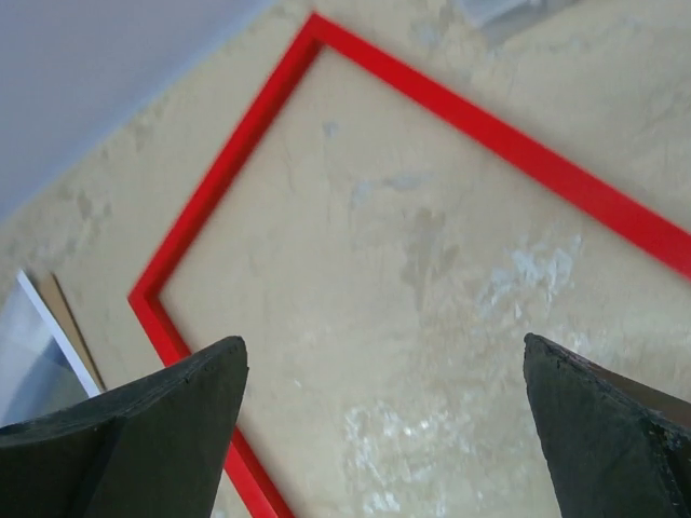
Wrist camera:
(1) Am I right that the surface at (173, 78) is closer to the camera than the surface at (622, 185), or not?
Solution: No.
(2) Am I right that the surface at (424, 73) is closer to the camera than the surface at (49, 239), or not?
Solution: Yes.
(3) Am I right that the surface at (450, 303) is closer to the camera than the surface at (121, 39), or not?
Solution: Yes.
(4) I'm checking: the surface at (403, 280) further than 24 inches from the camera?
Solution: No.
